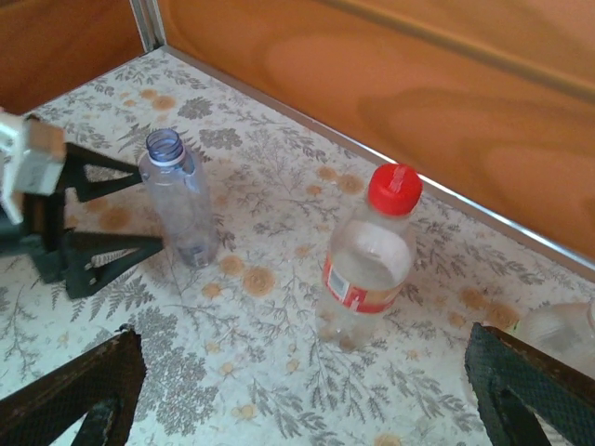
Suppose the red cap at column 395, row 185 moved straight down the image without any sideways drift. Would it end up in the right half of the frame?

yes

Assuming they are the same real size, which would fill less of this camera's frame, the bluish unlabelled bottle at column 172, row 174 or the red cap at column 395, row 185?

the bluish unlabelled bottle

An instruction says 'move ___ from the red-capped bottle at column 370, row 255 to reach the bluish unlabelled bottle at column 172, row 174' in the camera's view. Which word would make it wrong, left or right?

right

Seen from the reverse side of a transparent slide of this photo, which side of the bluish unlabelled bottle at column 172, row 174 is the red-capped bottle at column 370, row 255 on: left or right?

left

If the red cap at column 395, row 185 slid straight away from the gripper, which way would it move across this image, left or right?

right

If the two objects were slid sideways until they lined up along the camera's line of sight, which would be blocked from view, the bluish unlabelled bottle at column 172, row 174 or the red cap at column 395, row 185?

the bluish unlabelled bottle

